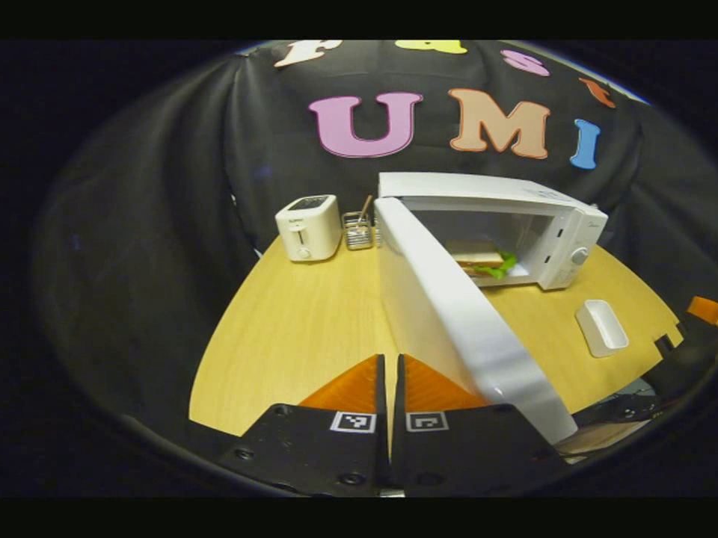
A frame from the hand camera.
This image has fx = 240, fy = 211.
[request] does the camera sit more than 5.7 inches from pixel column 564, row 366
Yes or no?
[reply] yes
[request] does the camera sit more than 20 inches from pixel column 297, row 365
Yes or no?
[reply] no
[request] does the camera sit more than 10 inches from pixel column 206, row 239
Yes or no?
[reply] yes
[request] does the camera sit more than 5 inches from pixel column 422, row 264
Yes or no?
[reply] yes
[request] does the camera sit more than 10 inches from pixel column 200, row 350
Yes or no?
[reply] yes
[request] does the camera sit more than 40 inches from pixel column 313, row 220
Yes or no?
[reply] no
